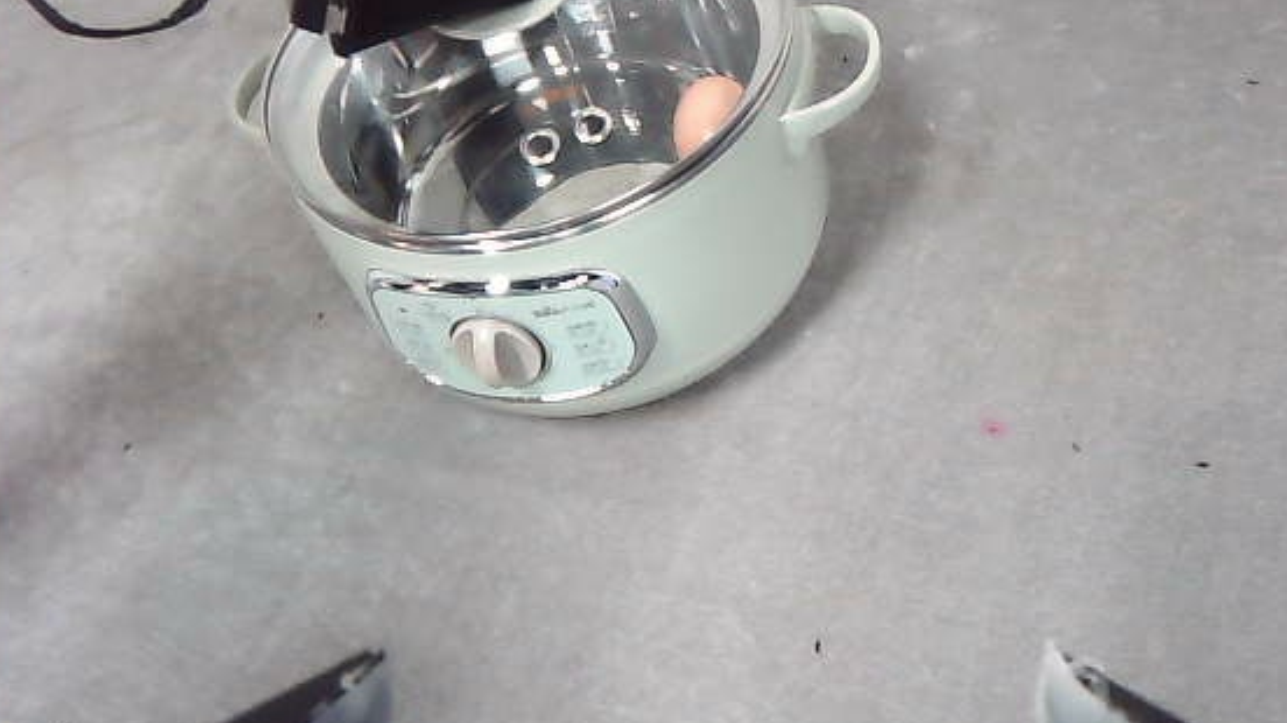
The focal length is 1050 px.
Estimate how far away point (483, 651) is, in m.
0.47
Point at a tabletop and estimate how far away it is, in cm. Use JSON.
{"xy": [1022, 455], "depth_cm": 47.2}
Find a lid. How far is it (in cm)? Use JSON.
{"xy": [602, 59], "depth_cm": 53.4}
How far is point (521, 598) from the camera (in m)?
0.48
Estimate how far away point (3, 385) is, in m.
0.60
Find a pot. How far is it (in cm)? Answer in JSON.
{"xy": [602, 246], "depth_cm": 41.1}
